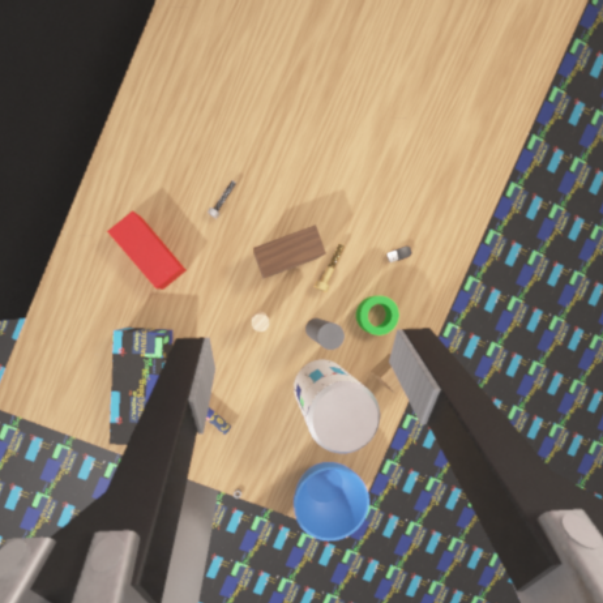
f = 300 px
**Question:** For the fingertips, which is closer: the roll of tape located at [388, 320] or the cylinder located at [325, 333]?
**Answer:** Closest is the cylinder.

**Question:** Does the bolt located at [221, 201] lie on the left-hand or right-hand side of the gripper?
**Answer:** Left, as far as I can tell.

**Question:** Do I correct left or right to get aligned with the bolt located at [329, 270]?
**Answer:** Right!

**Question:** Tell the distance of the fingers tips to the cylinder located at [260, 321]. (in cm) Roughly is fine.
**Answer:** Approximately 24 centimeters.

**Question:** Could you tell me how far to the left or right the block located at [146, 251] is from the fingers? (in cm) Roughly is fine.
**Answer:** Best guess: 15 centimeters left.

**Question:** fingertips—the block located at [289, 251] distance? (in cm) Roughly is fine.
**Answer:** I estimate 26 centimeters.

